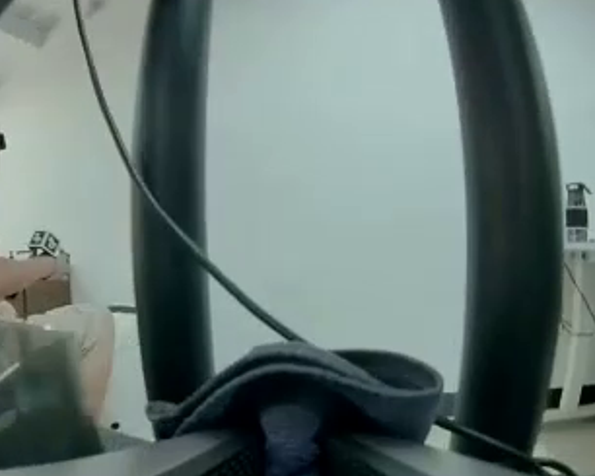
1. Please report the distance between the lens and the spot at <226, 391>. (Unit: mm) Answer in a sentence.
From the lens, the spot at <226, 391> is about 89 mm away.
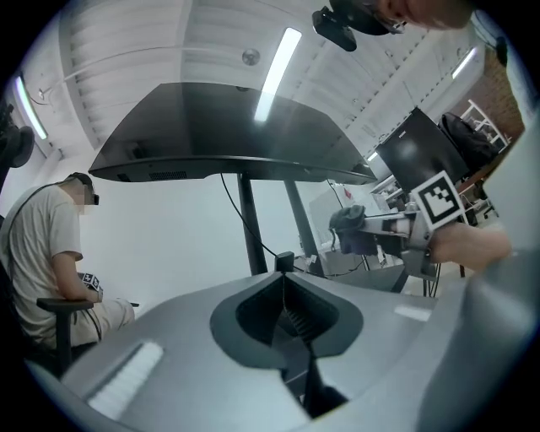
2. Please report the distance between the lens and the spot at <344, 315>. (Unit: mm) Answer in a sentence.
From the lens, the spot at <344, 315> is about 47 mm away.
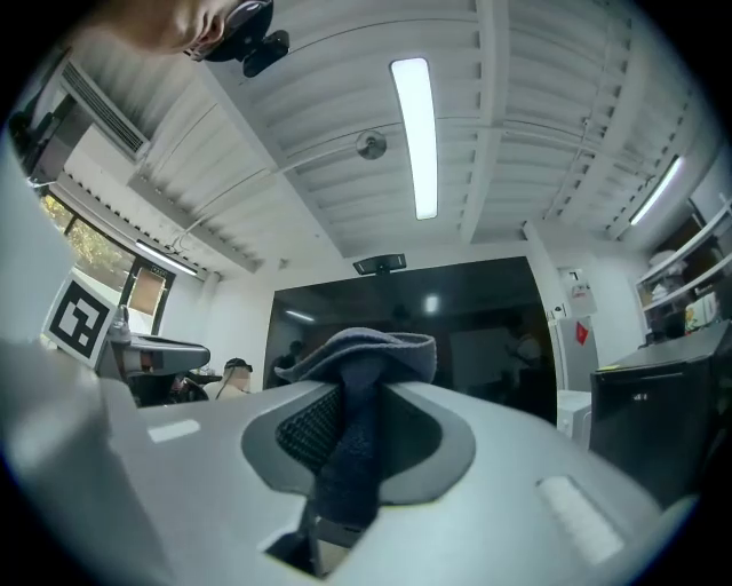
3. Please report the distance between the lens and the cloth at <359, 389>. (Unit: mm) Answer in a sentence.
From the lens, the cloth at <359, 389> is about 93 mm away.
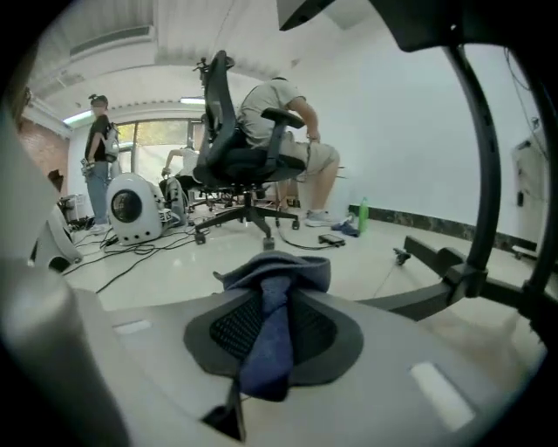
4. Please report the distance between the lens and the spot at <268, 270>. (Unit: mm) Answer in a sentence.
From the lens, the spot at <268, 270> is about 96 mm away.
